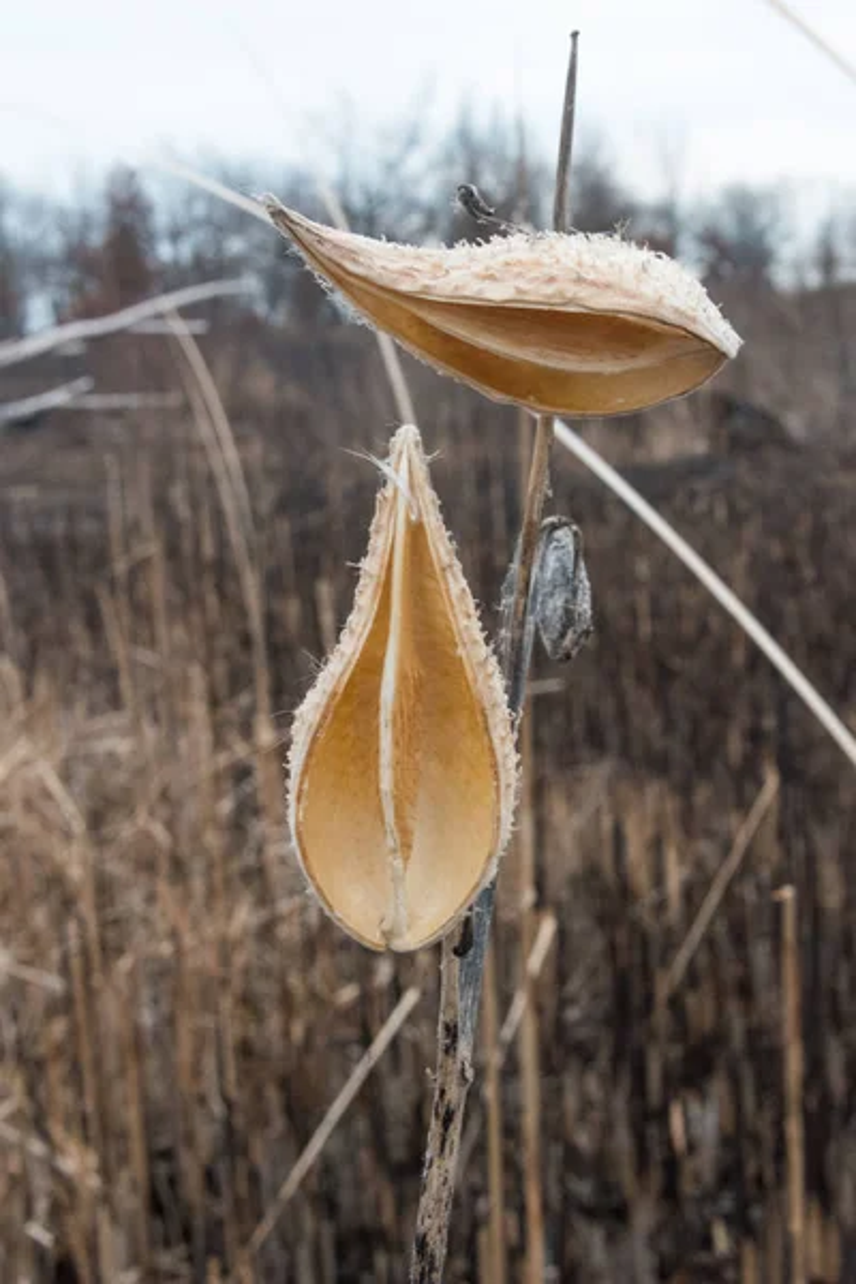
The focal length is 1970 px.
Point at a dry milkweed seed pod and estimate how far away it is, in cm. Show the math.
Pixel: (405, 735)
Edge pixels: (392, 949), (418, 435)
Apparent size = sqrt((418 - 392)^2 + (949 - 435)^2) = 515 px
True size: about 9.8 cm
Distance = focal length * true size / apparent size = 1970 * 9.8 / 515 = 37.5 cm
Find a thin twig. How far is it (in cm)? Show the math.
Pixel: (471, 931)
Edge pixels: (429, 1282), (574, 41)
Apparent size = sqrt((574 - 429)^2 + (1282 - 41)^2) = 1249 px
True size: about 24.1 cm
Distance = focal length * true size / apparent size = 1970 * 24.1 / 1249 = 38.0 cm
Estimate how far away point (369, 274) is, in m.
0.372
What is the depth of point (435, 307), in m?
0.379
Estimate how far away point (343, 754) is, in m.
0.377
